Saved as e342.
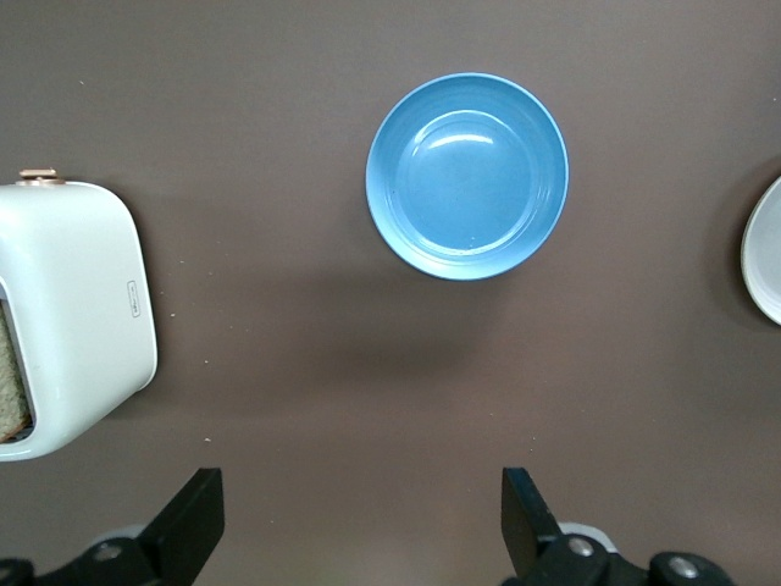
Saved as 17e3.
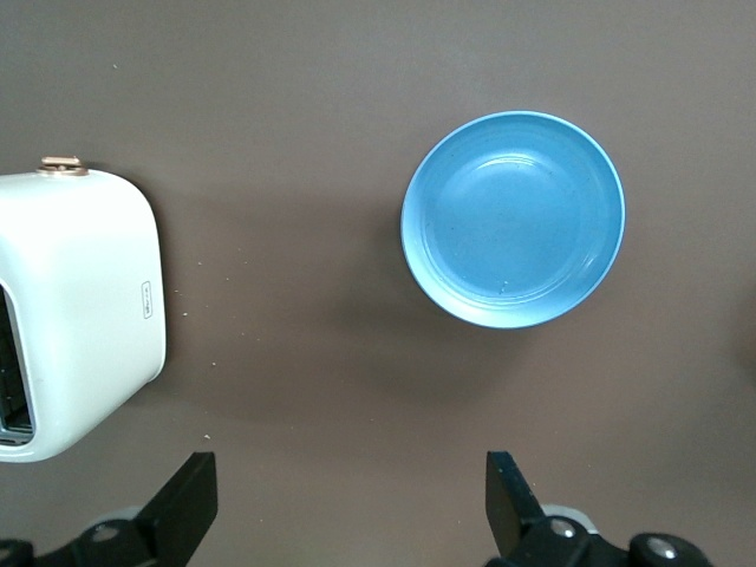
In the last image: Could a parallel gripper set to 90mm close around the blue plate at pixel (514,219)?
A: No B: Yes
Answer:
A: No
